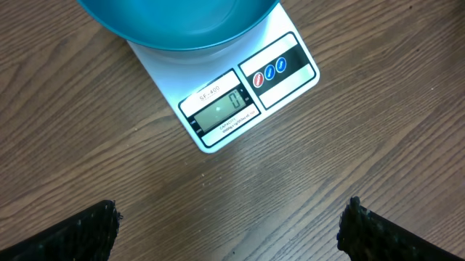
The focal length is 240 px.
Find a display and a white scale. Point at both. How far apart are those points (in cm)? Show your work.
Display: pixel (229, 104), depth: about 24.5 cm
White scale: pixel (227, 83), depth: about 24.2 cm
Difference in the image plane: about 2.1 cm
Depth difference = 24.5 - 24.2 = 0.3 cm
Straight-line distance = sqrt(difference in the image plane^2 + depth difference^2) = sqrt(2.1^2 + 0.3^2) = 2.1 cm
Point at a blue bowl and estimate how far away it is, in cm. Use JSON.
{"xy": [165, 25], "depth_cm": 22.7}
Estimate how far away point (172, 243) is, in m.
0.259
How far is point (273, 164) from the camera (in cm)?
26.6
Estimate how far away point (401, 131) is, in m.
0.276
